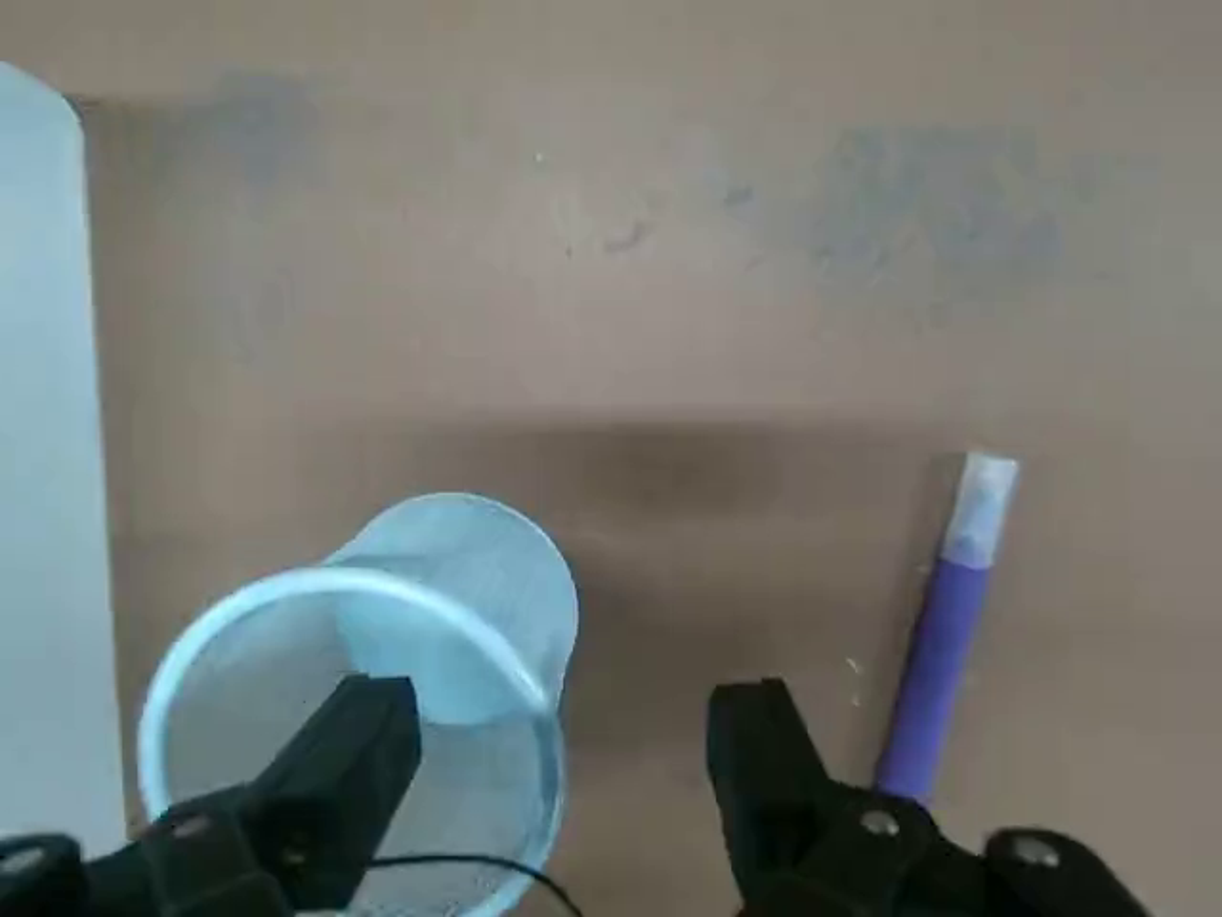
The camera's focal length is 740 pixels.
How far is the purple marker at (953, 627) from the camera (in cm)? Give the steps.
Actual size ≈ 1.7 cm
Edge pixels: (920, 618), (972, 632)
Size in pixels = √((972 − 920)² + (632 − 618)²) = 54 px
Depth = focal length × actual size ÷ size in pixels = 740 × 1.7 ÷ 54 = 23.3 cm
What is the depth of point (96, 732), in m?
0.25
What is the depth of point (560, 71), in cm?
22.1
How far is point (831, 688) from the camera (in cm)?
25.1
